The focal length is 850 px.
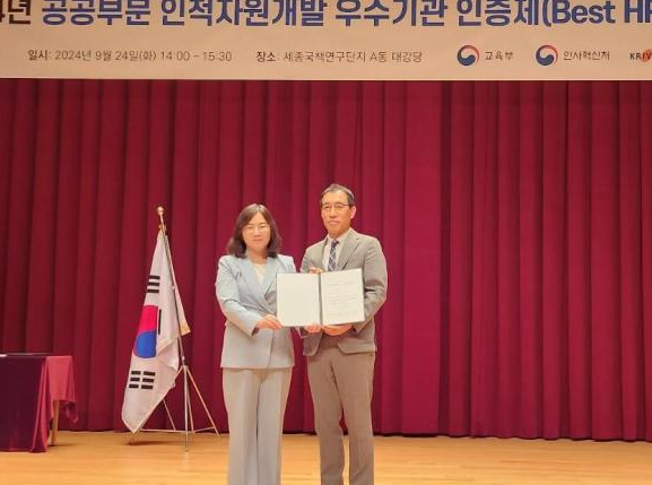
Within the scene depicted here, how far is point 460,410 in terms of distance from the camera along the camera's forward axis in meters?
6.25

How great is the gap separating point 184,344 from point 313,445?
140 cm

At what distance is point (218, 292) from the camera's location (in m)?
3.45

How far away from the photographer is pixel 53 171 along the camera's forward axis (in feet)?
21.7

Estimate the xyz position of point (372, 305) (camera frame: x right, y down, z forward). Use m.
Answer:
(0.18, 0.25, 3.38)

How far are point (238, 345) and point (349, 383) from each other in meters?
0.47

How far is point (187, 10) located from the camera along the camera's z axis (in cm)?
606

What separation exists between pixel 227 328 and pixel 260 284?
0.22 meters

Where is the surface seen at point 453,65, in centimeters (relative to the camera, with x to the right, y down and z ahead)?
(89, -124, 591)

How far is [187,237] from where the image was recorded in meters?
6.52

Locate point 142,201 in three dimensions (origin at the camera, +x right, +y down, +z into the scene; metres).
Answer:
(-1.41, -0.31, 6.57)

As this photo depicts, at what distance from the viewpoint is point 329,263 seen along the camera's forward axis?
3.52m

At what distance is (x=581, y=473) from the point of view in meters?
4.68

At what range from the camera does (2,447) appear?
17.0ft

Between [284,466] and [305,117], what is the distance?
2862 mm

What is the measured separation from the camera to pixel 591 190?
6.32 m

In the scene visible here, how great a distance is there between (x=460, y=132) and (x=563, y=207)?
37.6 inches

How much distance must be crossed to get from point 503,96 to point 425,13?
0.94 m
